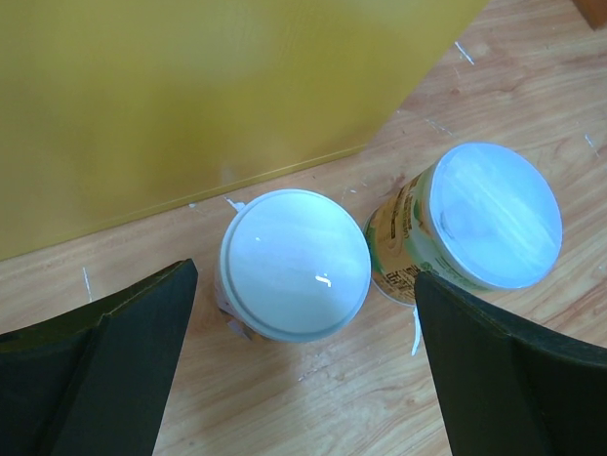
- How far away does the white-lidded short can at (x=296, y=266) sit from the point where this was shot, in metres? Reply in plain English.
- I'd say 0.158 m.
- How far does the spot at pixel (x=174, y=305) lie from the point of view of this shot, in metres? Reply in plain English.
- That's 0.128 m.
- What distance separates the spot at pixel (x=102, y=385) from the white-lidded short can at (x=296, y=266), in metres? Reply in plain English.
- Somewhere around 0.087 m.
- Tell me if the spot at pixel (x=290, y=311) is beyond 0.4 m from the camera.
- nope
- Between the spot at pixel (x=290, y=311) and the spot at pixel (x=340, y=203), how far is it, in metres? Reply in plain English.
- They're about 0.121 m apart.
- Which of the two, the spot at pixel (x=72, y=329) or the spot at pixel (x=404, y=436), is further from the camera? Reply in plain English.
- The spot at pixel (x=404, y=436), by depth.
- Tell me the distance from the viewpoint to the spot at pixel (x=545, y=427). [metres] Reply in plain English.
- The camera is 0.068 m from the spot at pixel (x=545, y=427).
